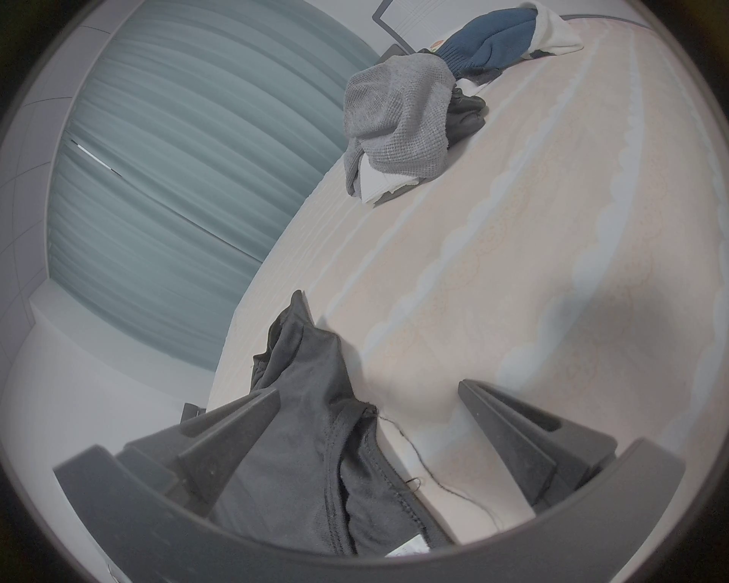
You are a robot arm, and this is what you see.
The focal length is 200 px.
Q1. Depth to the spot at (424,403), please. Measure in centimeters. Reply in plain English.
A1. Somewhere near 8.9 centimeters.

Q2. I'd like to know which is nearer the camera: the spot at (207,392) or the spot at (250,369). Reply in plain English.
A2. The spot at (250,369) is nearer the lens.

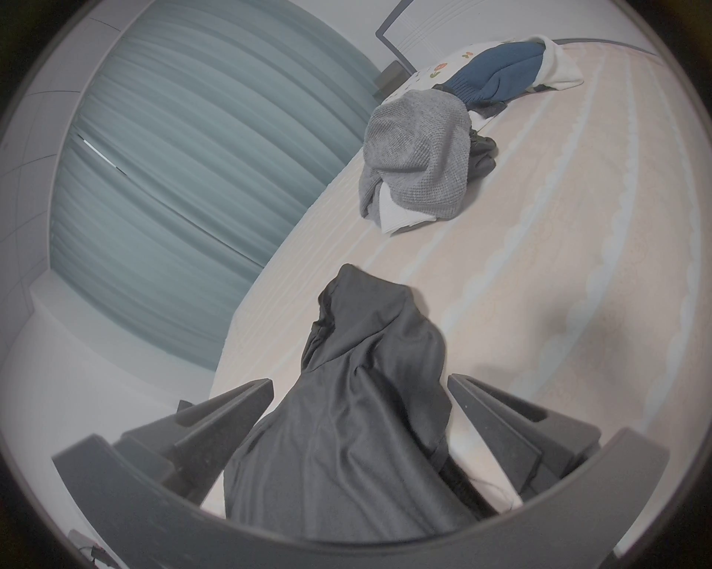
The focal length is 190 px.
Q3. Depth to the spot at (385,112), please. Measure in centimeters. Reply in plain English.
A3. Somewhere near 19.8 centimeters.

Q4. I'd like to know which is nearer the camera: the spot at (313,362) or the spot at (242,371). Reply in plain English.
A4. The spot at (313,362) is nearer the lens.

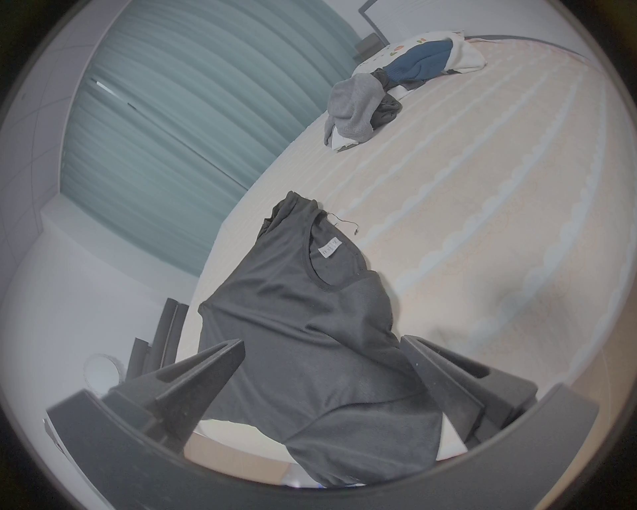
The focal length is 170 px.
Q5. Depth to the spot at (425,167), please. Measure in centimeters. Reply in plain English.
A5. Somewhere near 19.3 centimeters.

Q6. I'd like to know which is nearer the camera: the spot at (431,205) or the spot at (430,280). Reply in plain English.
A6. The spot at (430,280) is nearer the lens.

